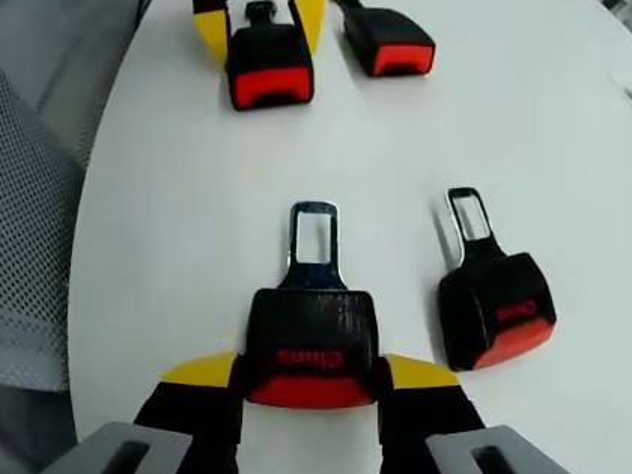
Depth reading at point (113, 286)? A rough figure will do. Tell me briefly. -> Point (113, 286) appears at a camera distance of 14cm.
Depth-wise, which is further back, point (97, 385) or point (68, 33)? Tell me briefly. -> Comparing point (68, 33) and point (97, 385), the more distant object is point (68, 33).
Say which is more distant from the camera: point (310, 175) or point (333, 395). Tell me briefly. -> Looking at point (310, 175) and point (333, 395), the one further back is point (310, 175).
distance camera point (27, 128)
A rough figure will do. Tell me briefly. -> Seen from the camera, point (27, 128) lies at a depth of 15cm.
